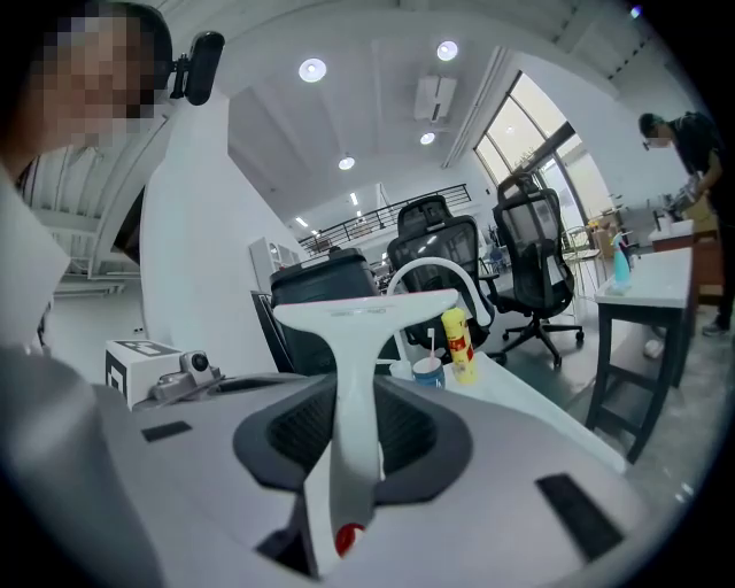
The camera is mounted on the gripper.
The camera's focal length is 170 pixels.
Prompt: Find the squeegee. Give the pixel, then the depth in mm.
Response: x=369, y=312, 116 mm

